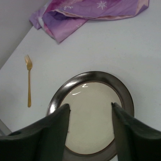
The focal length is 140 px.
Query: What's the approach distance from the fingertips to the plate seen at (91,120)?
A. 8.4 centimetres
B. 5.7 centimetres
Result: A. 8.4 centimetres
